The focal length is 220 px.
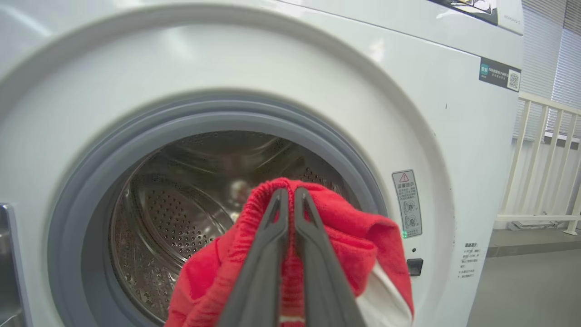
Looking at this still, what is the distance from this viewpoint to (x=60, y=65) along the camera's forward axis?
15.4 centimetres

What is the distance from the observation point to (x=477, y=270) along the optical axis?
0.23 meters

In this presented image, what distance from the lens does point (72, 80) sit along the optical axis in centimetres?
15.8

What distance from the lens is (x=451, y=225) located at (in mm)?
225

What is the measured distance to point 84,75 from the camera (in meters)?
0.16

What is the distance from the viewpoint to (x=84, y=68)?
15.8 cm

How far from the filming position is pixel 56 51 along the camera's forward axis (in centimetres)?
14.8
